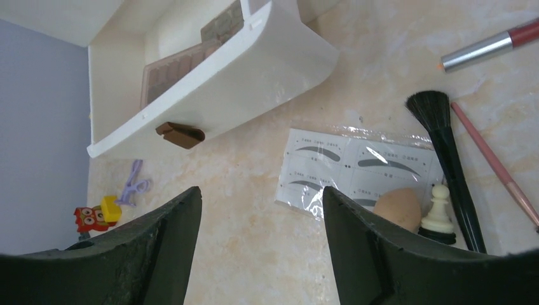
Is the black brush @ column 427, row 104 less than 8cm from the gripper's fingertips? No.
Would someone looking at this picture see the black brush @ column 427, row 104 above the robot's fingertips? Yes.
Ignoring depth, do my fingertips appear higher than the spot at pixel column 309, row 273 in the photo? Yes.
